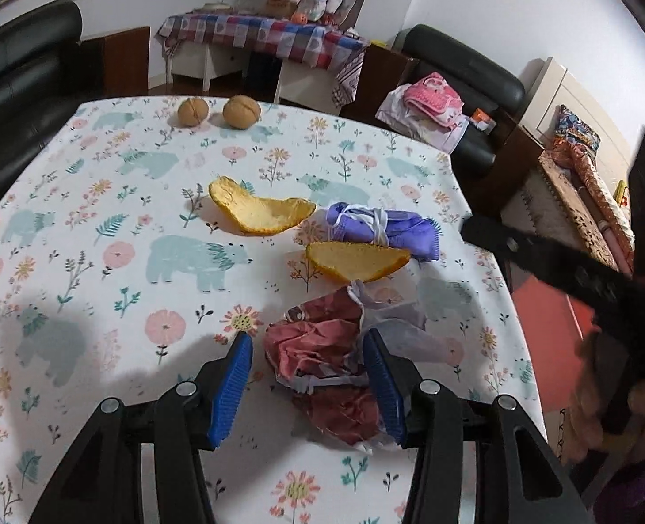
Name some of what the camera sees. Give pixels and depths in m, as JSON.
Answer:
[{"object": "crumpled red wrapper", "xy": [321, 366], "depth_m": 0.109}, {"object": "floral bear-print tablecloth", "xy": [113, 255], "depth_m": 0.136}]

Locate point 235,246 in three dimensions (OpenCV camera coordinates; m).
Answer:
(-0.056, -0.010, 0.168)

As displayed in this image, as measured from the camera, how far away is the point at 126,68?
1.730 ft

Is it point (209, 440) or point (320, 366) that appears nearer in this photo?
point (209, 440)

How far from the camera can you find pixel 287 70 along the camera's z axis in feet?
3.803

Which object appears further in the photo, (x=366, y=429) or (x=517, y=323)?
(x=517, y=323)

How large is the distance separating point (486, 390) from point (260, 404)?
0.509ft

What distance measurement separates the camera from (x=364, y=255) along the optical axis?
0.569 ft

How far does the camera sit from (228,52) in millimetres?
1297

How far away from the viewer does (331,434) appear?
0.344 feet

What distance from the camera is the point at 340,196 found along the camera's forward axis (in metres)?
0.228

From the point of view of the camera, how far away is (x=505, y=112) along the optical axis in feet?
3.637

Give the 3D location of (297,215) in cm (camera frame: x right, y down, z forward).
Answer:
(-1.7, -3.1, 18.1)

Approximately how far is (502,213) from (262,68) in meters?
1.806

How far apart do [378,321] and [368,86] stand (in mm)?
1244

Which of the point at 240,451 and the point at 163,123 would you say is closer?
the point at 240,451

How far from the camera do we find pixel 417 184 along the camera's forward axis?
281 millimetres

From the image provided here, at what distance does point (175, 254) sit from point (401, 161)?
26.4 centimetres
